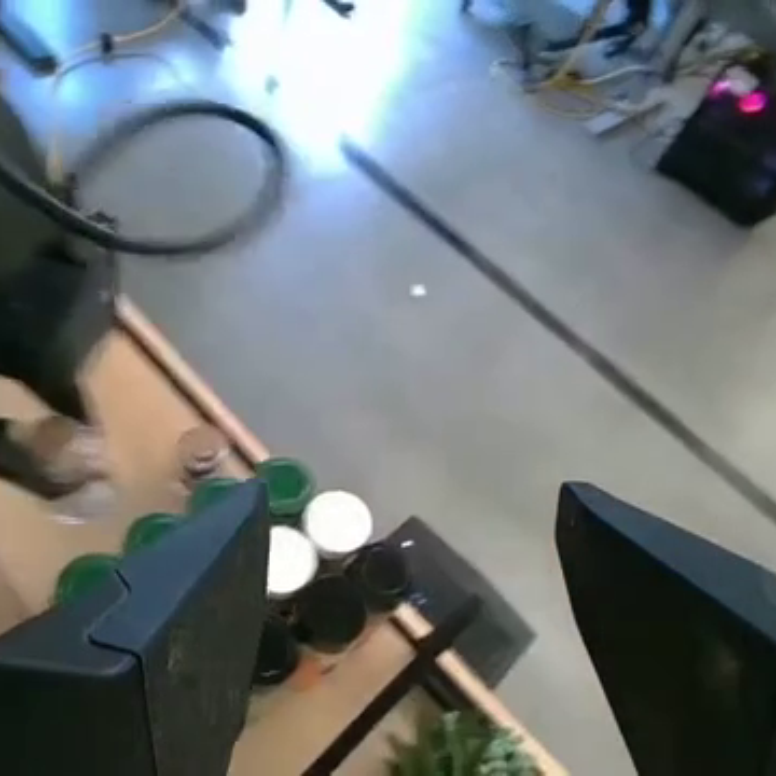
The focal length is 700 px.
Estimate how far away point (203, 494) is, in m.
0.460
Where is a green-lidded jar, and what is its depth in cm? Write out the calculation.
Position in the image: (287, 477)
Endpoints: (279, 457), (299, 517)
Size in pixels = √((299 - 279)² + (517 - 457)²) = 63 px
Actual size ≈ 4.5 cm
Depth = focal length × actual size / size in pixels = 700 × 4.5 / 63 = 50.0 cm
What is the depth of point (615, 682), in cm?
8.8
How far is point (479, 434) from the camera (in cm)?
178.2
